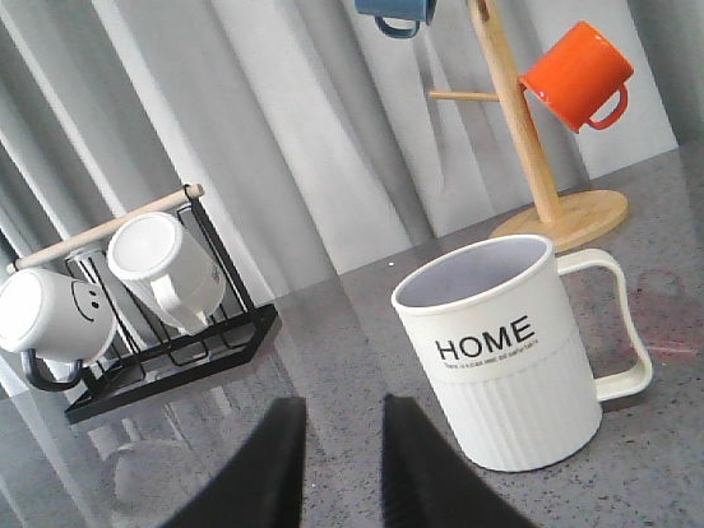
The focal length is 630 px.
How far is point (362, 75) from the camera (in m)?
0.74
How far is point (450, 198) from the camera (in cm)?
75.1
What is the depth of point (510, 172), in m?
0.74
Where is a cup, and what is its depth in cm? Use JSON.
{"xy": [510, 352], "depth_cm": 28.7}
